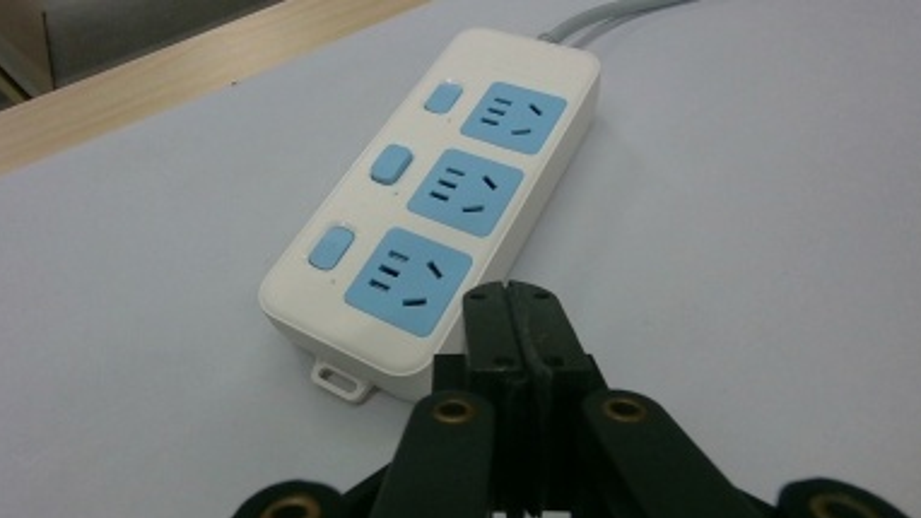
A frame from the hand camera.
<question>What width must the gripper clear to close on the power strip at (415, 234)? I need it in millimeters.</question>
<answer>75 mm, roughly.</answer>
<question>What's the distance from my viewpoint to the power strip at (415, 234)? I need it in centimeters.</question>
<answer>I'd estimate 18.6 cm.</answer>
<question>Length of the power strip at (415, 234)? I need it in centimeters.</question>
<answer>About 17.4 cm.</answer>
